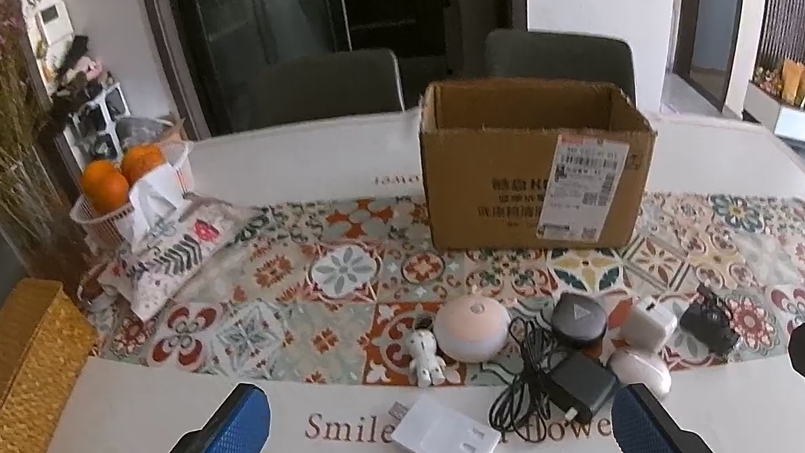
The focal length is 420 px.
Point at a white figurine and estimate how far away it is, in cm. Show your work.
Location: (428, 366)
Edges: (423, 329), (428, 386)
Size in the image = sqrt((428 - 423)^2 + (386 - 329)^2) = 57 px
Physical size: about 5.0 cm
Distance = focal length * physical size / size in the image = 420 * 5.0 / 57 = 36.8 cm
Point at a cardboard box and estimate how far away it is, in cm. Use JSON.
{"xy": [525, 164], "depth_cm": 38.7}
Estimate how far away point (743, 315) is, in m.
0.372
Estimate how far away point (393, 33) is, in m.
3.055
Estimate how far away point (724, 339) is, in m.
0.333
